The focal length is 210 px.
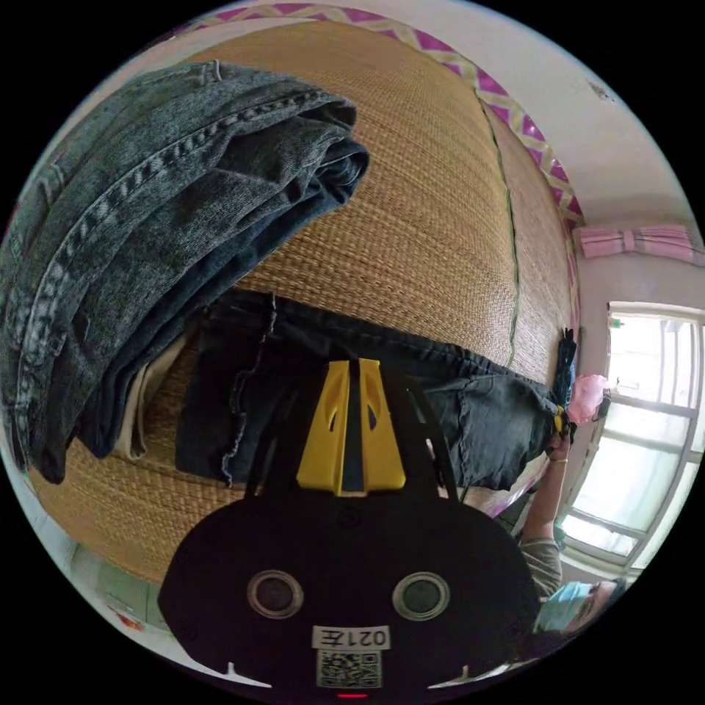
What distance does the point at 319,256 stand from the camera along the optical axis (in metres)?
0.217

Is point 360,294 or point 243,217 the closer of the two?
point 243,217

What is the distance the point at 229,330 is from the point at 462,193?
48.8cm

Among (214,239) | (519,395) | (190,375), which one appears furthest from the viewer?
(519,395)

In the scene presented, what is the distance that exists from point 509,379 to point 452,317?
0.253 m

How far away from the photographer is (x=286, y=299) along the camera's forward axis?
0.197 m

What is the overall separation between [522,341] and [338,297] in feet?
1.819

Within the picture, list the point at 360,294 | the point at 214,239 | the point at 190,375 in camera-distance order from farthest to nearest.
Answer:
the point at 360,294 → the point at 190,375 → the point at 214,239

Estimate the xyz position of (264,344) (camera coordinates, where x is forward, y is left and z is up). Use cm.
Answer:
(18.2, 8.5, 1.3)

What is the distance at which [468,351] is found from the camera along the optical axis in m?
0.323

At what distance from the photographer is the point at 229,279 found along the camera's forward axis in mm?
154

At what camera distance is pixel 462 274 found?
325 mm

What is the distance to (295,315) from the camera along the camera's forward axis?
200mm

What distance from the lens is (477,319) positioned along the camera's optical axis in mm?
355

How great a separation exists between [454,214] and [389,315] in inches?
10.20

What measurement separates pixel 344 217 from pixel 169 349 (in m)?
0.241

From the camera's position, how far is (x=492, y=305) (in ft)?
1.242

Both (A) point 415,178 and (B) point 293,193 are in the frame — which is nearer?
(B) point 293,193

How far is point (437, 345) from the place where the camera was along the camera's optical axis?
0.958 feet

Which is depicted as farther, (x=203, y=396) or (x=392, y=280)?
(x=392, y=280)

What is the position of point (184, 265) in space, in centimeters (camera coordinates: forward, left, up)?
(9.4, 10.5, 5.8)

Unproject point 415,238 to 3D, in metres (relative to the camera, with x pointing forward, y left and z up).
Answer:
(0.273, -0.090, 0.181)

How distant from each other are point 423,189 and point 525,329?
0.483m
